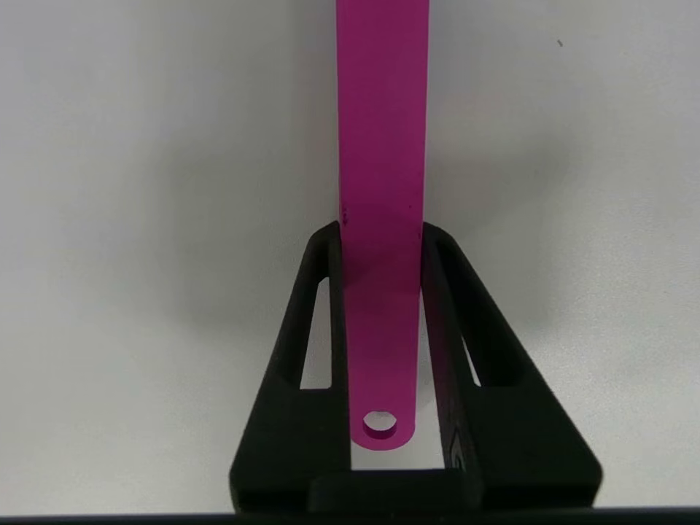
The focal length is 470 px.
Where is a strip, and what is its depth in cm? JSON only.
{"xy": [383, 131], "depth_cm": 10.1}
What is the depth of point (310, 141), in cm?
12.2
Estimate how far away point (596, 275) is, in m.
0.128
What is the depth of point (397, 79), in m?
0.097
